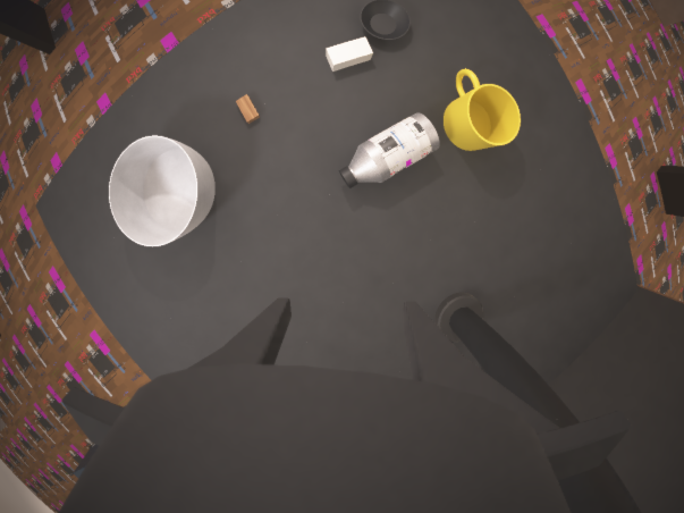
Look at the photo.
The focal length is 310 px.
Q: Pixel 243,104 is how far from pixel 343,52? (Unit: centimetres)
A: 16.7 cm
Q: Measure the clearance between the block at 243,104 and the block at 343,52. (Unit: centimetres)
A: 13.1 cm
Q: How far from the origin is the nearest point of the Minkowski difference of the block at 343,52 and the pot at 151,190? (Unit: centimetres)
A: 23.3 cm
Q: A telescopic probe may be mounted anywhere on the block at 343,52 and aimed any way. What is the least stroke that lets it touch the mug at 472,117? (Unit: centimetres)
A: 13.3 cm
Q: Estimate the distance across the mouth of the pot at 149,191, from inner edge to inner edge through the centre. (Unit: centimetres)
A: 14.5 cm
